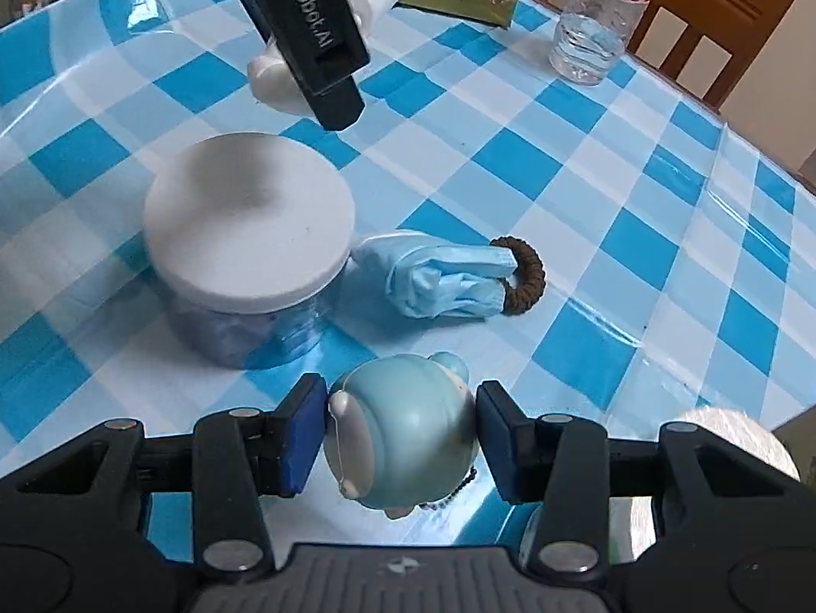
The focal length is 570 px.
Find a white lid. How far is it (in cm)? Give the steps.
Position in the image: (246, 219)
Endpoints: (143, 223), (354, 223)
Apparent size = 354 - 143 = 211 px
Physical size ≈ 9.7 cm
Distance = focal length × physical size / apparent size = 570 × 9.7 / 211 = 26.2 cm
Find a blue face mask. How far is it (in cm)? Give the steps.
Position in the image: (428, 277)
Endpoints: (423, 318), (438, 238)
Apparent size = √((438 - 423)² + (318 - 238)²) = 81 px
Physical size ≈ 4.1 cm
Distance = focal length × physical size / apparent size = 570 × 4.1 / 81 = 28.9 cm
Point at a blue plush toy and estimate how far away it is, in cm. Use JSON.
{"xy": [398, 429], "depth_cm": 12.3}
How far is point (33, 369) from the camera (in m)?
0.250
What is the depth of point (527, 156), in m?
0.432
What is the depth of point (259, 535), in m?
0.061
